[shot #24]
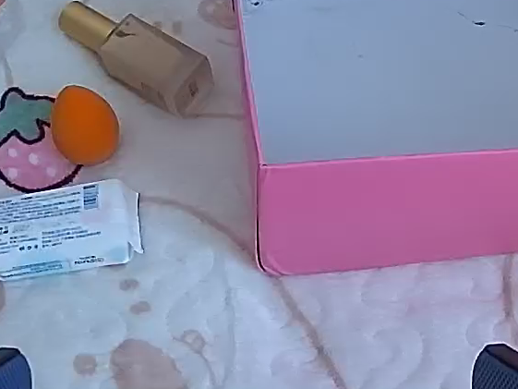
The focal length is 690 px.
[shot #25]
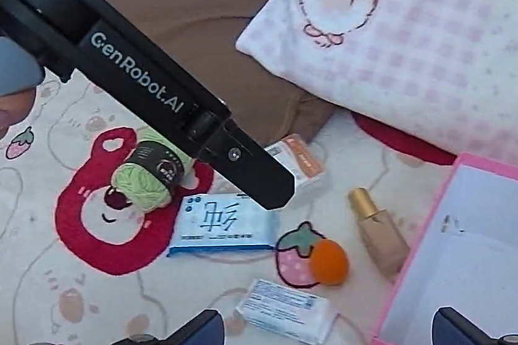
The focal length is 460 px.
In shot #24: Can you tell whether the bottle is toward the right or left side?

left

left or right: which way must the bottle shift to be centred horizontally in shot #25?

left

